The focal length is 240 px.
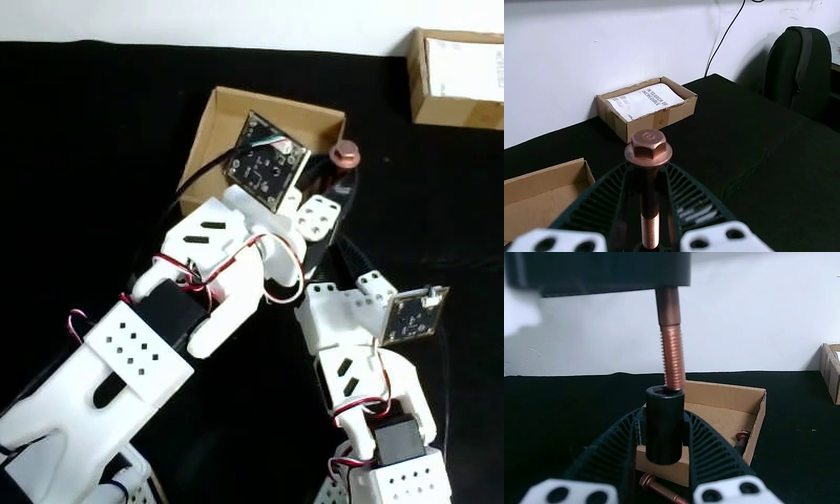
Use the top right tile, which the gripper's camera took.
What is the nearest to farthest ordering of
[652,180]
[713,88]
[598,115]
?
[652,180] < [598,115] < [713,88]

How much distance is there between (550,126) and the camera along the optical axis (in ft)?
1.41

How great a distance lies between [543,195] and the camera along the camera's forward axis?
322mm

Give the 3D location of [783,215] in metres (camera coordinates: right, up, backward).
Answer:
(0.176, -0.141, -0.362)

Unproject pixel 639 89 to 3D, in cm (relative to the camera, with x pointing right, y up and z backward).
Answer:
(-6.0, 7.2, -52.5)

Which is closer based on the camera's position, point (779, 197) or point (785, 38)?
point (779, 197)

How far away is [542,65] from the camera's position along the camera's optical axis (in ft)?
1.21

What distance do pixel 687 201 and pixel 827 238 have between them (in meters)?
0.36

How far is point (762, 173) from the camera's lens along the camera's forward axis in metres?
0.43

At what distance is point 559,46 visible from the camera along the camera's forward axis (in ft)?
1.22

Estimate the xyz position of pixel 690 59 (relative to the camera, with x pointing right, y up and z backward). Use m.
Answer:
(0.061, 0.159, -0.608)

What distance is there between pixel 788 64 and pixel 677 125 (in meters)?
0.43

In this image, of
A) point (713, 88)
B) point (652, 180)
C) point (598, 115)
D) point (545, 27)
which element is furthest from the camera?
point (713, 88)

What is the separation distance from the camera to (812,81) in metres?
0.78

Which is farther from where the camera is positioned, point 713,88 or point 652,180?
point 713,88

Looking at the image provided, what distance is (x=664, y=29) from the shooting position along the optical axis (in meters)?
0.50

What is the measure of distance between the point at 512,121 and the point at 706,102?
0.42 metres

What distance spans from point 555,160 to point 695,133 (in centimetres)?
26.9

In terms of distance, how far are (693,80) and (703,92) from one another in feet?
0.14

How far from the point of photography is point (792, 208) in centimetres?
37.5

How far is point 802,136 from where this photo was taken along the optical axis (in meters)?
0.54

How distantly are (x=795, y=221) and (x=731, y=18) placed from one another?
0.51 m
